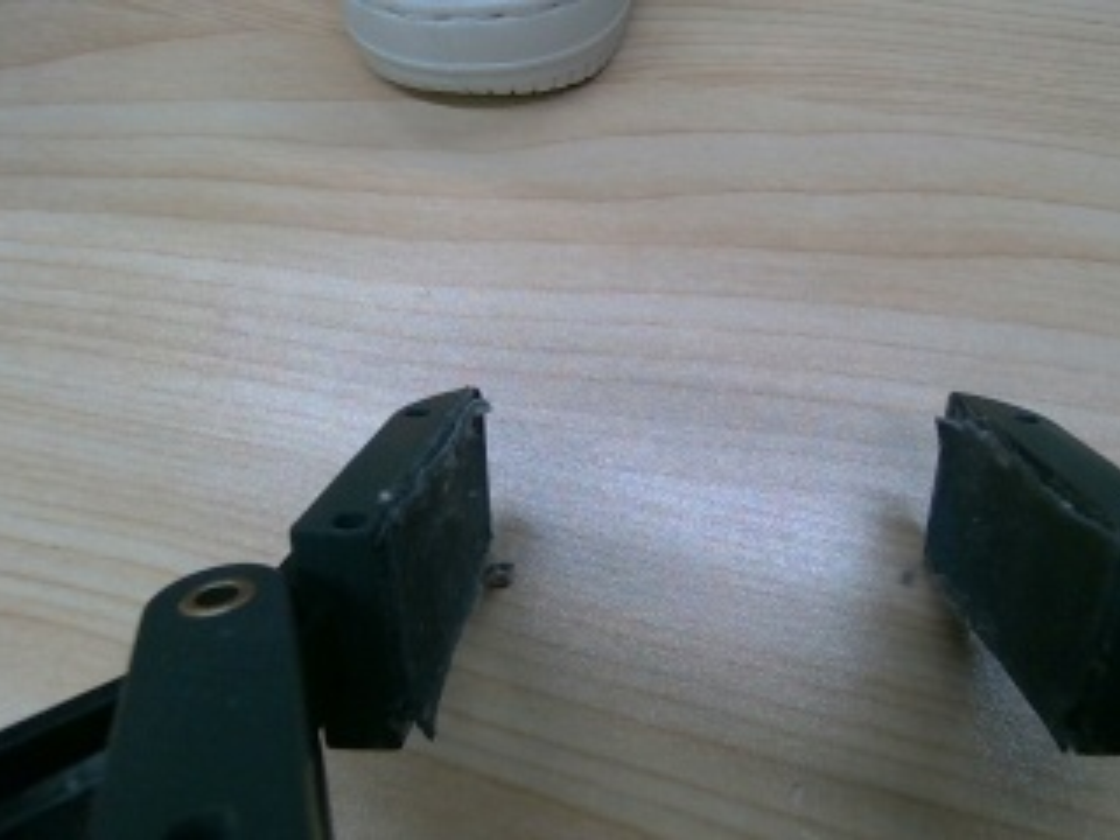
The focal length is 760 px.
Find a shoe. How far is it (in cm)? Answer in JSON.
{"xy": [498, 47], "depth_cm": 13.8}
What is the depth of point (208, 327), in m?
0.124
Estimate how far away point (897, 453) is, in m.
0.114
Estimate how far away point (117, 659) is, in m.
0.099
